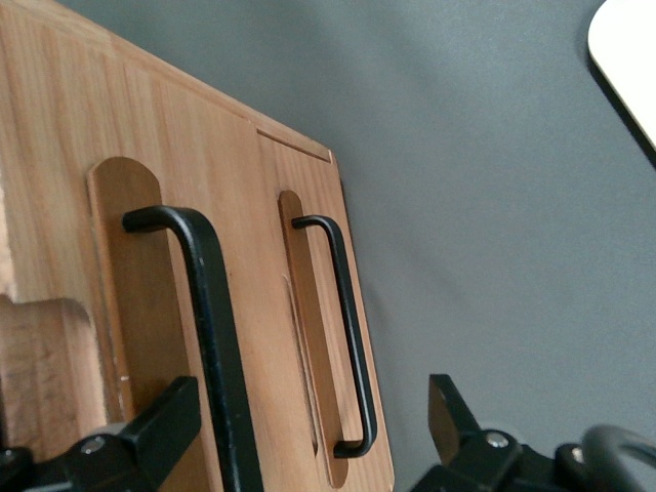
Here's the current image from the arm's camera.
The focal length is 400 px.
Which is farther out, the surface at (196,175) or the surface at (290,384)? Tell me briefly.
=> The surface at (290,384), I'd say.
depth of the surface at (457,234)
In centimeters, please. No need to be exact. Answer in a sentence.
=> The surface at (457,234) sits about 36 centimeters away.
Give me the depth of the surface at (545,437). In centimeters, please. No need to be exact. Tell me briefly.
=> 34 centimeters, roughly.
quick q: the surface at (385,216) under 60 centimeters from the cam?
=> Yes
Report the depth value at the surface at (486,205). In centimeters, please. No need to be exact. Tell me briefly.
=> Roughly 35 centimeters.
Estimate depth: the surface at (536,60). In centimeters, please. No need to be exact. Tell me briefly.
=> Roughly 33 centimeters from the viewpoint.
